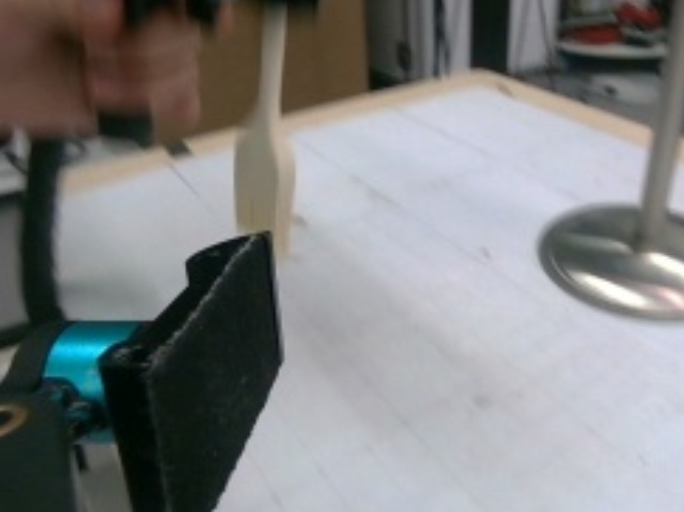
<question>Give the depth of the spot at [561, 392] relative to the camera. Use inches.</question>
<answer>Roughly 12.4 inches.</answer>
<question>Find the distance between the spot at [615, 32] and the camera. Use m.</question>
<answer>The depth is 2.774 metres.</answer>
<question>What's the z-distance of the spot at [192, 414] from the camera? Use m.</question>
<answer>Approximately 0.074 metres.</answer>
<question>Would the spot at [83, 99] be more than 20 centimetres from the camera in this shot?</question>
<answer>yes</answer>
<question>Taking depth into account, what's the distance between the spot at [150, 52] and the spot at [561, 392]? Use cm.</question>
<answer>Roughly 26.0 centimetres in a straight line.</answer>
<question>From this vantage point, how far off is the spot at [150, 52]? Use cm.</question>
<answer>28.2 centimetres.</answer>
